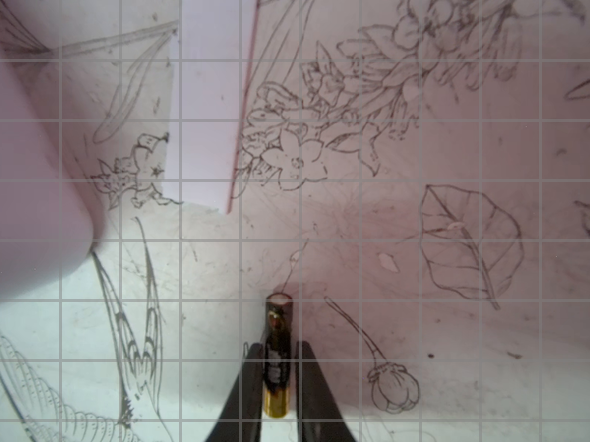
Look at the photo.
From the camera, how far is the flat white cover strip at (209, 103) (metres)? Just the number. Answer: 0.084
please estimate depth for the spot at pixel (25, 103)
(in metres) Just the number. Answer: 0.081
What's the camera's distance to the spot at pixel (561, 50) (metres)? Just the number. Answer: 0.084
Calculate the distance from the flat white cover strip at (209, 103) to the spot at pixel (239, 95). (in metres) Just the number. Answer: 0.011
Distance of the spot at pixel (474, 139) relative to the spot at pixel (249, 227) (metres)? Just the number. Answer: 0.083
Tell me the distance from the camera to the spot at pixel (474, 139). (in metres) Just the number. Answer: 0.088
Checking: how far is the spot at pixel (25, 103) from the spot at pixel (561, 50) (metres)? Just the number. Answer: 0.180
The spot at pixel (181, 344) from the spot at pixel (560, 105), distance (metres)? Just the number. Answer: 0.157
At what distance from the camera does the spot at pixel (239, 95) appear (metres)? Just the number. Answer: 0.084
